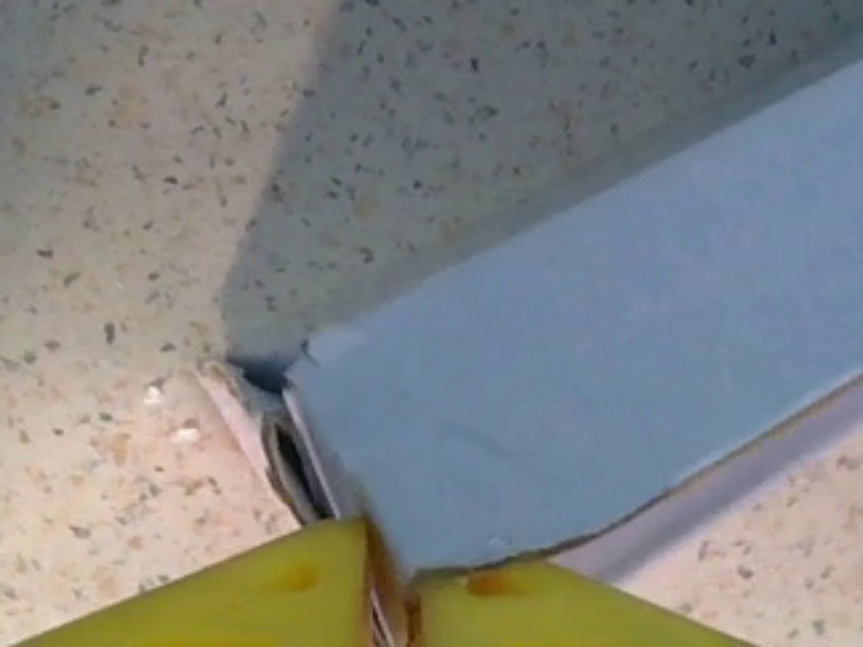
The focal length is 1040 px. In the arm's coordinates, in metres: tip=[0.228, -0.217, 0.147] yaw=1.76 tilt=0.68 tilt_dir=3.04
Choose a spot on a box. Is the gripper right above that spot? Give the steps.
Box: pixel (779, 286)
Going straight down, the gripper lands at: (249, 469)
Gap right in the picture ≈ 0.041 m
Gap up in the picture ≈ 0.029 m
Picture right, in the arm's axes = (cos(yaw), sin(yaw)) = (cos(1.76), sin(1.76)) = (-0.188, 0.982)
Picture up, in the arm's axes = (-sin(yaw), cos(yaw)) = (-0.982, -0.188)
Move = gap right * picture right + gap up * picture up = 0.041 * (-0.188, 0.982) + 0.029 * (-0.982, -0.188) = (-0.036, 0.035) m
Goal = tip + move = (0.228, -0.217) + (-0.036, 0.035) = (0.192, -0.182) m
Distance to move = sqrt((-0.036)^2 + 0.035^2) = 0.050 m
Lined up (within 0.02 m)? 0.050 >= 0.02, so no
